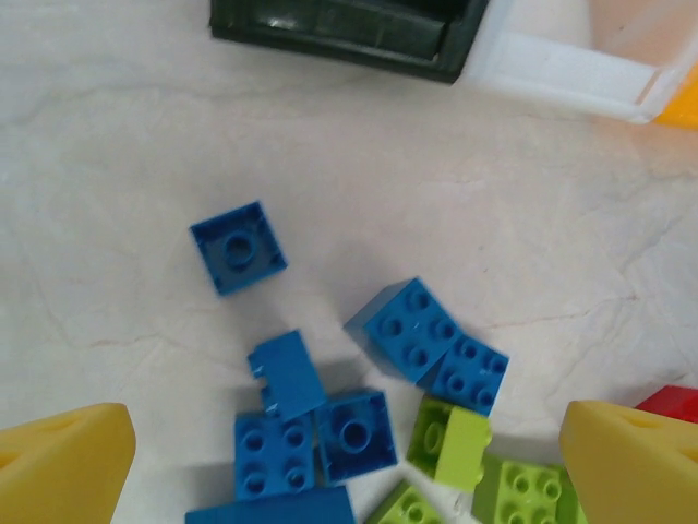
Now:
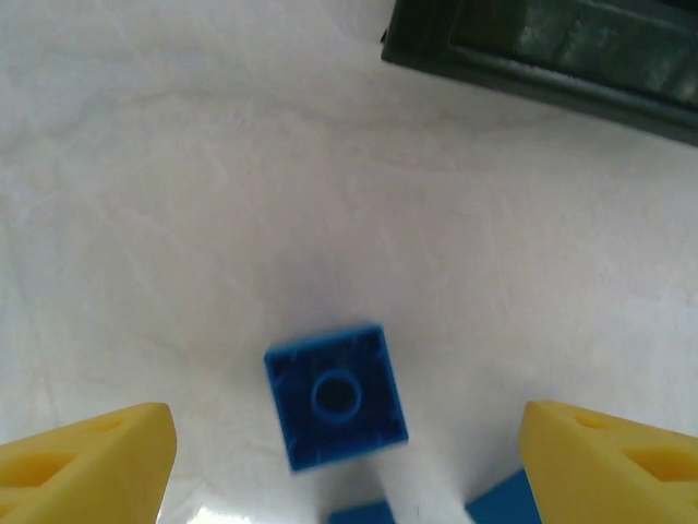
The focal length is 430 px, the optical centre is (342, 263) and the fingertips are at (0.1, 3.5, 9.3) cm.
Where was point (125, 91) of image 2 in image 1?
[66, 90]
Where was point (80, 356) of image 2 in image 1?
[60, 266]
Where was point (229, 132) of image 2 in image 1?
[144, 110]
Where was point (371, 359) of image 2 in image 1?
[257, 223]
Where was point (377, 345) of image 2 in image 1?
[259, 213]
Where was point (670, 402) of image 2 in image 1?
[459, 243]
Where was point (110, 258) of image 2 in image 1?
[72, 198]
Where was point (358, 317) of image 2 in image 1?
[245, 202]
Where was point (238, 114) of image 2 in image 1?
[148, 98]
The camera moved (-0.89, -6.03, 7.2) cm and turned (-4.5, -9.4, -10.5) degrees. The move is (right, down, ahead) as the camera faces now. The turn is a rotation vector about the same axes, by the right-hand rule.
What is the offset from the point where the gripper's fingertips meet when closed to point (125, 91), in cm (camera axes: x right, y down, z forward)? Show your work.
In image 1: (66, 90)
Lens distortion: small
Corrected for the turn = (66, 90) rotated by (4.5, 9.4, 10.5) degrees = (185, 26)
Parallax in y = 26 - 91 = -65 px
Pixels from centre = 26 - 263 = -237 px
Depth = (focal length * move down - pixels from centre * move ahead) / parallax = (430 * (-6.03) - (-237) * 7.2) / (-65) = (-2592.9 - (-1706.4)) / (-65) = -886.5 / (-65) = 13.6 cm
Right of the camera = (x - centre x) * depth / focal length = (125 - 342) * 13.6 / 430 = -6.9 cm
Down from the camera = (y - centre y) * depth / focal length = (91 - 263) * 13.6 / 430 = -5.4 cm
Offset = (right, down, depth) - fingertips = (-6.9, -5.4, 13.6) - (0.1, 3.5, 9.3) = (-7.0, -8.9, 4.3) cm
Between the fingers? no
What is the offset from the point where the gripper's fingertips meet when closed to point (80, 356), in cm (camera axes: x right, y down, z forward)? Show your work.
In image 1: (60, 266)
Lens distortion: small
Corrected for the turn = (60, 266) rotated by (4.5, 9.4, 10.5) degrees = (157, 192)
Parallax in y = 192 - 356 = -164 px
Pixels from centre = 192 - 263 = -71 px
Depth = (focal length * move down - pixels from centre * move ahead) / parallax = (430 * (-6.03) - (-71) * 7.2) / (-164) = (-2592.9 - (-511.2)) / (-164) = -2081.7 / (-164) = 12.7 cm
Right of the camera: about -7.9 cm
Down from the camera: about 2.8 cm
Offset = (right, down, depth) - fingertips = (-7.9, 2.8, 12.7) - (0.1, 3.5, 9.3) = (-8.0, -0.7, 3.4) cm
Between the fingers? no
